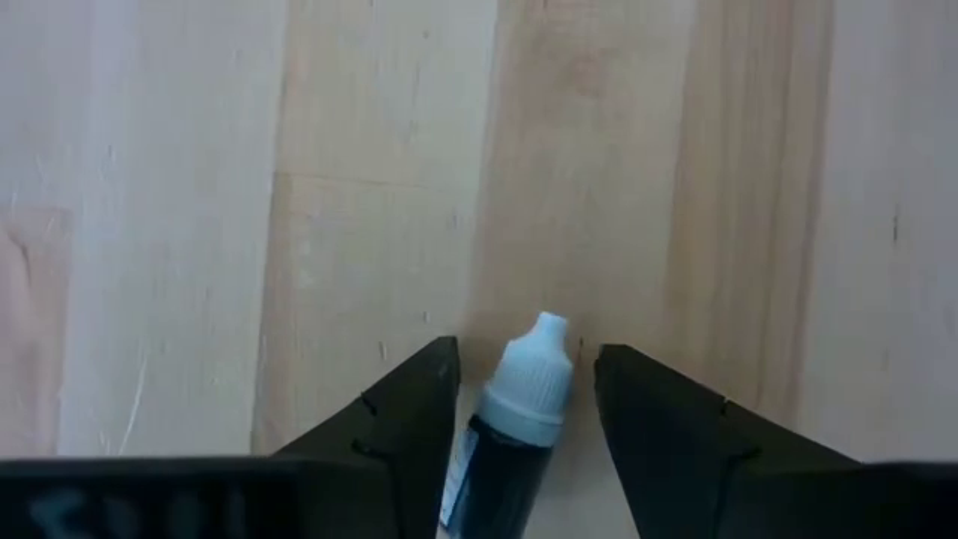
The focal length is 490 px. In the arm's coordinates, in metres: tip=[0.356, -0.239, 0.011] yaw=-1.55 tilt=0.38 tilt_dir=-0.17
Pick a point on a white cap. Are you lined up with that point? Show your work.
White cap: at (527, 388)
Going straight down, the gripper lands at: (527, 360)
Gap right in the image ≈ -0.001 m
Gap up in the image ≈ -0.004 m
Image right, in the arm's axes = (cos(yaw), sin(yaw)) = (cos(-1.55), sin(-1.55)) = (0.021, -1.000)
Image up, in the arm's axes = (-sin(yaw), cos(yaw)) = (1.000, 0.021)
Move = gap right · image right + gap up · image up = -0.001 · (0.021, -1.000) + (-0.004) · (1.000, 0.021) = (-0.004, 0.001) m
Target = tip + move = (0.356, -0.239) + (-0.004, 0.001) = (0.352, -0.238) m
Length of the move = √((-0.004)² + 0.001²) = 0.004 m
Lined up (within 0.02 m)? 0.004 < 0.02, so yes
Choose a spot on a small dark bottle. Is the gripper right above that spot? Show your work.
Small dark bottle: at (511, 436)
Going straight down, the gripper lands at: (527, 360)
Gap right in the image ≈ -0.005 m
Gap up in the image ≈ -0.014 m
Image right, in the arm's axes = (cos(yaw), sin(yaw)) = (cos(-1.55), sin(-1.55)) = (0.021, -1.000)
Image up, in the arm's axes = (-sin(yaw), cos(yaw)) = (1.000, 0.021)
Move = gap right · image right + gap up · image up = -0.005 · (0.021, -1.000) + (-0.014) · (1.000, 0.021) = (-0.014, 0.005) m
Target = tip + move = (0.356, -0.239) + (-0.014, 0.005) = (0.342, -0.234) m
Length of the move = √((-0.014)² + 0.005²) = 0.015 m
Lined up (within 0.02 m)? 0.015 < 0.02, so yes
